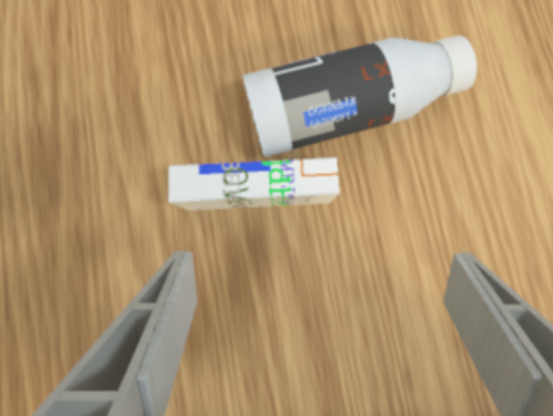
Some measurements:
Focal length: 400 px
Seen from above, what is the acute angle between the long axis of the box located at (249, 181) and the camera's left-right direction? 3°
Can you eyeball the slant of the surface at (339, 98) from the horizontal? 23°
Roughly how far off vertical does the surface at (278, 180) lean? 90°
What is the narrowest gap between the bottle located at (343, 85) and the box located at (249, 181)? 0.3 in
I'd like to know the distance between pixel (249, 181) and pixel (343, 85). 2.6 in
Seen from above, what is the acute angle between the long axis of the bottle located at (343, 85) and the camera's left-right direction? 15°
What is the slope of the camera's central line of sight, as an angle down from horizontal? 84°
